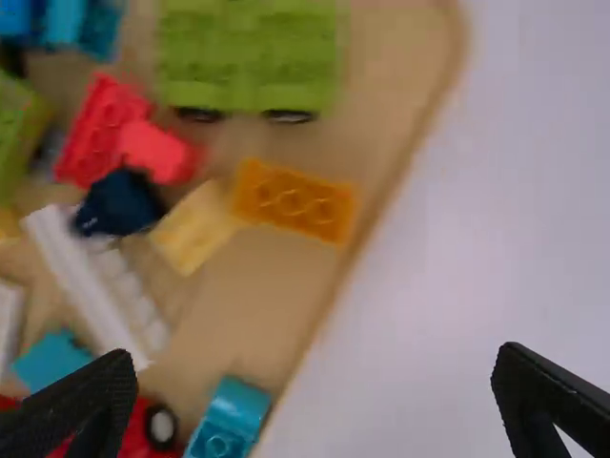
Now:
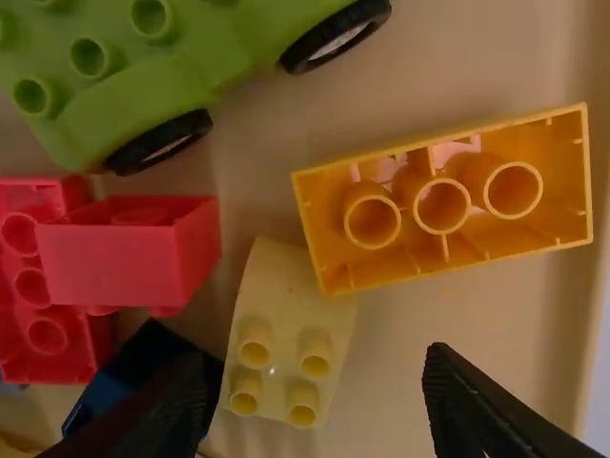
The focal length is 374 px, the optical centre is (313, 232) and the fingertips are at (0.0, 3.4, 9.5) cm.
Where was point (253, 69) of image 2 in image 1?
[250, 110]
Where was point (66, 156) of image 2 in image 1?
[163, 98]
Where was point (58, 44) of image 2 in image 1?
[188, 56]
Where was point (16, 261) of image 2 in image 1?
[97, 123]
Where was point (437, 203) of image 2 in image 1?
[291, 200]
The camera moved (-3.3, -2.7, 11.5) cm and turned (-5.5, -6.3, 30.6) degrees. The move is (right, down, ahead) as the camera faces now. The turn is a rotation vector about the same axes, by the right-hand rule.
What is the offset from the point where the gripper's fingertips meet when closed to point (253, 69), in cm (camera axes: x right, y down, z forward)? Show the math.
Same point in image 1: (250, 110)
Lens distortion: small
Without the rotation = (250, 110) rotated by (5.5, 6.3, -30.6) degrees = (226, 113)
Disparity in y = 113 − 69 = 44 px
Pixels from centre = 113 − 232 = -119 px
Depth = (focal length × move down − pixels from centre × move ahead) / disparity = (374 × (-2.7) − (-119) × 11.5) / 44 = (-1009.8 − (-1368.5)) / 44 = 358.7 / 44 = 8.2 cm
Right of the camera = (x − centre x) × depth / focal length = (253 − 313) × 8.2 / 374 = -1.3 cm
Down from the camera = (y − centre y) × depth / focal length = (69 − 232) × 8.2 / 374 = -3.6 cm
Offset = (right, down, depth) − fingertips = (-1.3, -3.6, 8.2) − (0.0, 3.4, 9.5) = (-1.3, -7.0, -1.3) cm
Is that point where the fingertips would close? no
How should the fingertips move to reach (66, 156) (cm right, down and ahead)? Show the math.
Same point in image 1: (163, 98)
Lens distortion: small
Without the rotation = (163, 98) rotated by (5.5, 6.3, -30.6) degrees = (149, 149)
Disparity in x = 149 − 66 = 83 px
Pixels from centre = 149 − 313 = -164 px
Depth = (focal length × move right − pixels from centre × move ahead) / disparity = (374 × (-3.3) − (-164) × 11.5) / 83 = (-1234.2 − (-1886)) / 83 = 651.8 / 83 = 7.9 cm
Right of the camera = (x − centre x) × depth / focal length = (66 − 313) × 7.9 / 374 = -5.2 cm
Down from the camera = (y − centre y) × depth / focal length = (156 − 232) × 7.9 / 374 = -1.6 cm
Offset = (right, down, depth) − fingertips = (-5.2, -1.6, 7.9) − (0.0, 3.4, 9.5) = (-5.2, -5.0, -1.6) cm
Is that point where the fingertips would close? no
